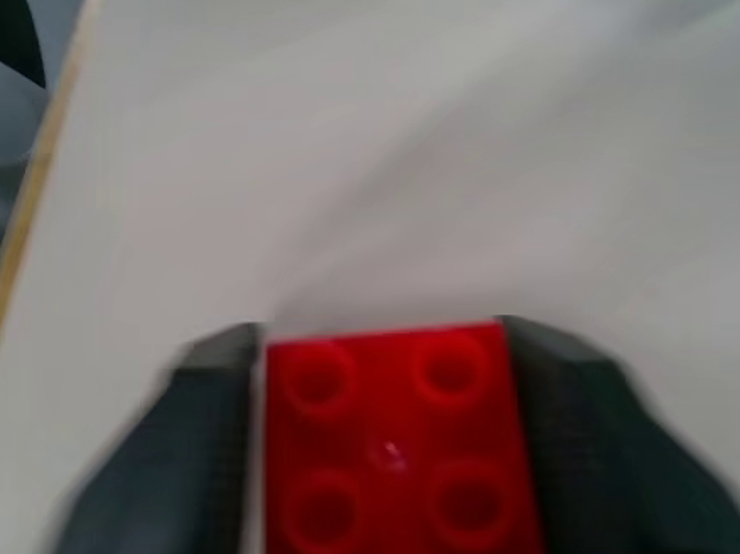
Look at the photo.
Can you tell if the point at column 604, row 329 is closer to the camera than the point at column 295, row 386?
Nope.

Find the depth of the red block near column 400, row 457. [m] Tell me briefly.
Maybe 0.081 m.

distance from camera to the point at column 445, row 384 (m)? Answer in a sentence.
It's about 0.085 m away.

